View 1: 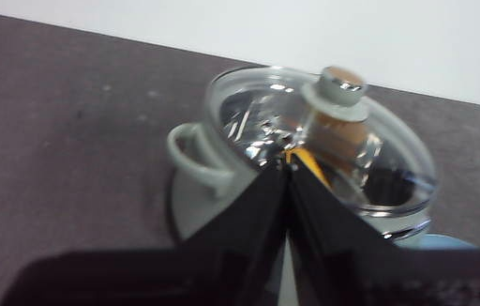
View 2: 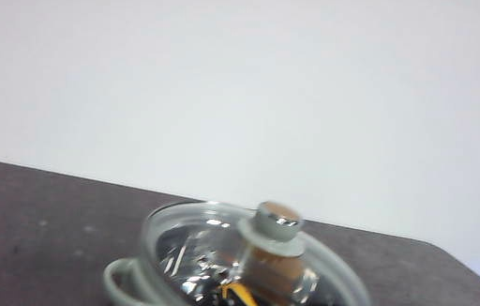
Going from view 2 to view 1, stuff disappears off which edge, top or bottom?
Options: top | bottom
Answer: top
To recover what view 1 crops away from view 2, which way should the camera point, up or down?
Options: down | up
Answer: up
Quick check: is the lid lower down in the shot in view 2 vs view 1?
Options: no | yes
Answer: yes
